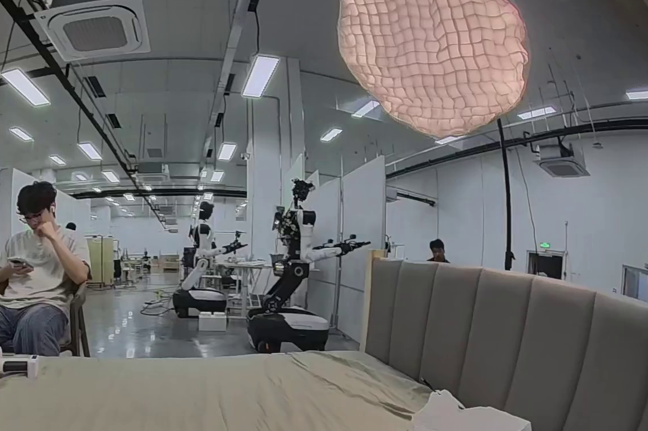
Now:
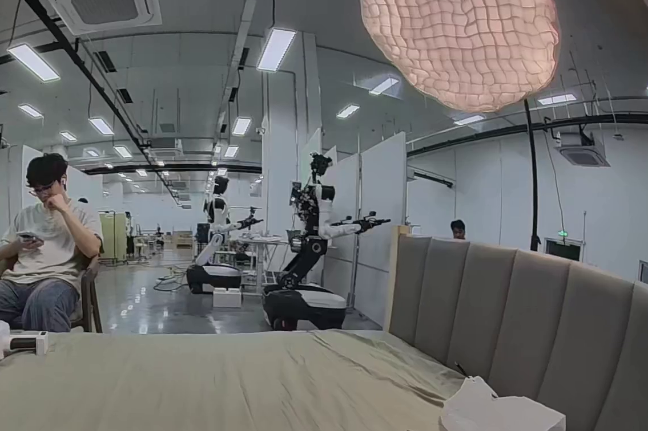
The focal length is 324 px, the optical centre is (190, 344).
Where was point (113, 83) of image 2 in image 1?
[102, 108]
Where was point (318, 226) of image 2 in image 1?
[299, 250]
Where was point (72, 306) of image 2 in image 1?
[61, 330]
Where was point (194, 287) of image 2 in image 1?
[180, 311]
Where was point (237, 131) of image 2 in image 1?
[222, 156]
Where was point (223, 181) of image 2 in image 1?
[208, 206]
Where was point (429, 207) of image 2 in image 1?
[411, 226]
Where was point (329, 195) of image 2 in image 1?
[310, 219]
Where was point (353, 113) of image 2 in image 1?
[336, 136]
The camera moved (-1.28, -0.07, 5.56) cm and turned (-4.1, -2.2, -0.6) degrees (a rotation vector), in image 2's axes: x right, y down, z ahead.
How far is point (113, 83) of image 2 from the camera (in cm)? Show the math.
Match in image 1: (102, 108)
Lens distortion: too large to triangulate
Depth by eye ≈ 553.4 cm
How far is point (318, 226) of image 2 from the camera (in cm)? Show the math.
Match in image 1: (299, 250)
Lens distortion: too large to triangulate
Depth by eye ≈ 238.1 cm
